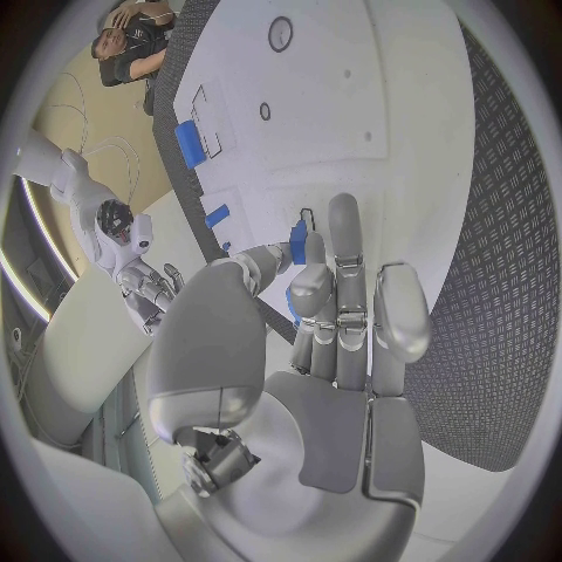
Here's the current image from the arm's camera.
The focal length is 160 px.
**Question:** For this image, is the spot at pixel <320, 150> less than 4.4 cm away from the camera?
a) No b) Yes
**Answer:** a

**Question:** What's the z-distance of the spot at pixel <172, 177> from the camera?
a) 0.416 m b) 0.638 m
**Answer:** a

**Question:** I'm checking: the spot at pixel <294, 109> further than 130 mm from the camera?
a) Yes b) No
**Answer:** b

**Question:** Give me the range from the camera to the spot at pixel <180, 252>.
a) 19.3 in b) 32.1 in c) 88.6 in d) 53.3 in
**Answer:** d

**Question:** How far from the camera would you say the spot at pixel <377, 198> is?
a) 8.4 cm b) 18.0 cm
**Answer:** a

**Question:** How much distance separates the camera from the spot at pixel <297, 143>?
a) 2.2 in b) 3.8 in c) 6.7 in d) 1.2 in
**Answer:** b

